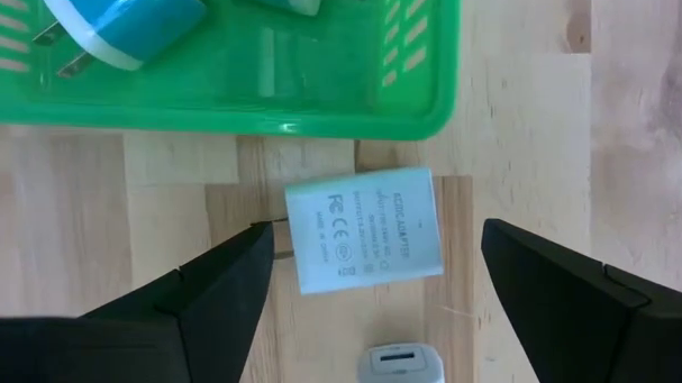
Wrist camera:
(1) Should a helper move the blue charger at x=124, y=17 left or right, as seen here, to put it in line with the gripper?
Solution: right
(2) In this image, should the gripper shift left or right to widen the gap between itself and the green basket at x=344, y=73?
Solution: right
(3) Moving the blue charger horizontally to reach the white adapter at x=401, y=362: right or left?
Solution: right
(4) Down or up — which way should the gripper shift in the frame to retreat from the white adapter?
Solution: up
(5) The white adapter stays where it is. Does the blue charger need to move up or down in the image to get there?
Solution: down
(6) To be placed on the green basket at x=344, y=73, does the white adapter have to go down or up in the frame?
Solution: up
